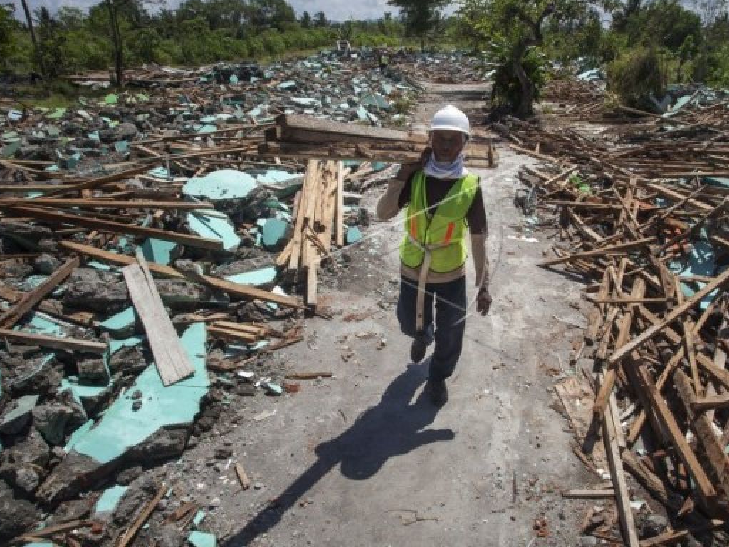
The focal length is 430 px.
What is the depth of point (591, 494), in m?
2.994
